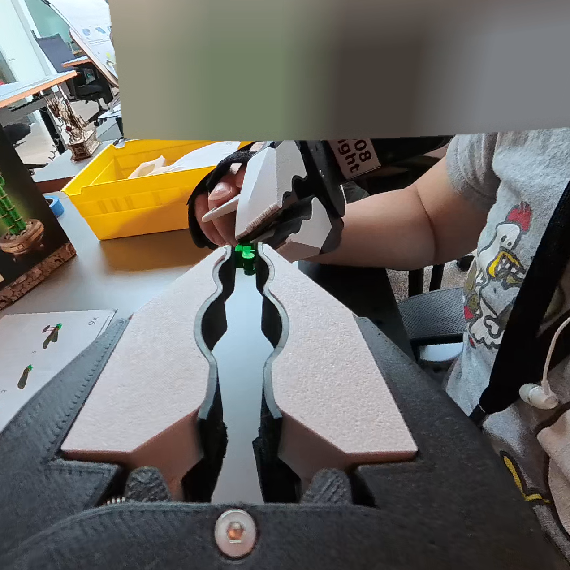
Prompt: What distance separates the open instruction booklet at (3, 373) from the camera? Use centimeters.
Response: About 38.1 cm.

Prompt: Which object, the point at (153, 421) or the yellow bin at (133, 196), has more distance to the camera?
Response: The yellow bin at (133, 196).

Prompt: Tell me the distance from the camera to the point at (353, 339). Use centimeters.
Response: About 9.1 cm.

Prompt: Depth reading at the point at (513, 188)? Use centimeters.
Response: About 25.8 cm.

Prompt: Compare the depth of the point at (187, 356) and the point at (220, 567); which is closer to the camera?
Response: The point at (220, 567).

